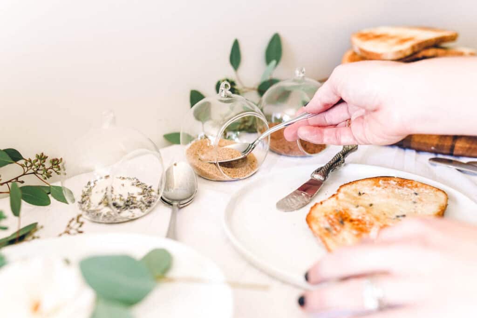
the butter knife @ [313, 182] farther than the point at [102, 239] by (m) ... 0.129
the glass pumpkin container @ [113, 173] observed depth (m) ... 0.439
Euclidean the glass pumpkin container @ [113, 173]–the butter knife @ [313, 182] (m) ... 0.185
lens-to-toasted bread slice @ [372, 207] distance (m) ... 0.440
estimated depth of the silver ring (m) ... 0.321
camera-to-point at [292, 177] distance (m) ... 0.516
